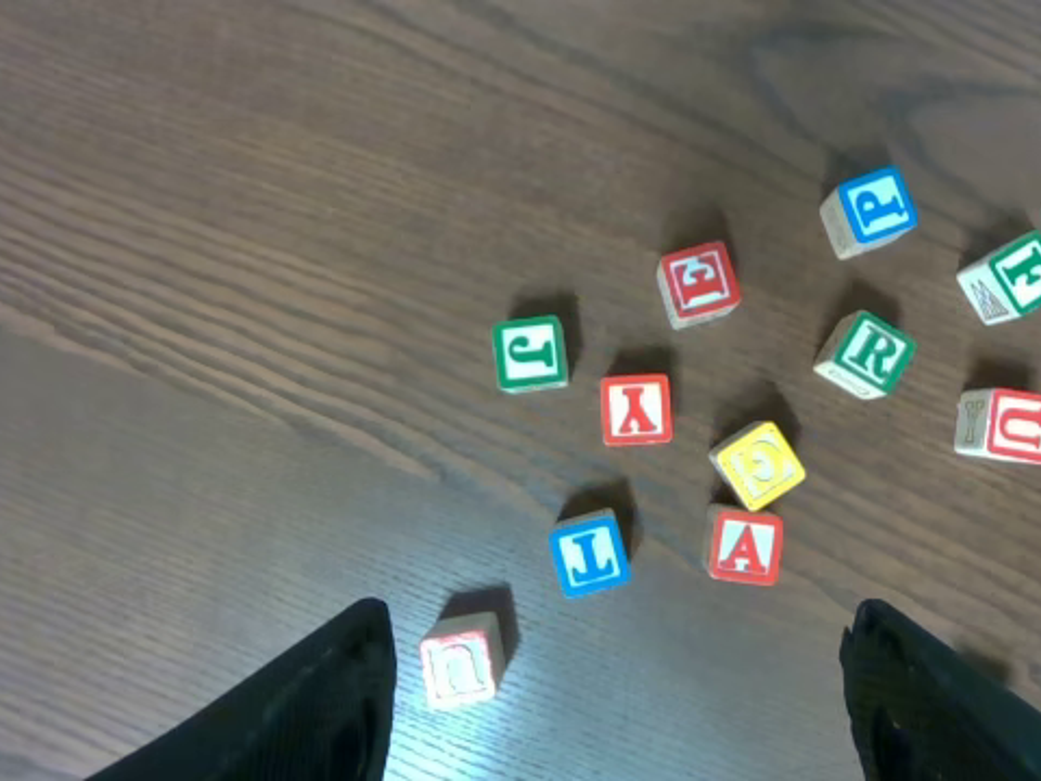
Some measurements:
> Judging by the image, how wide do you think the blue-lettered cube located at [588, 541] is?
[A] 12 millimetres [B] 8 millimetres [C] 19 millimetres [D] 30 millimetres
[D]
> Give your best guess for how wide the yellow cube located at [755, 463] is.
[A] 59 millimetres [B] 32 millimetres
[B]
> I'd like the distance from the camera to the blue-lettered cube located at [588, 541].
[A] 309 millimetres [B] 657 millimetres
[A]
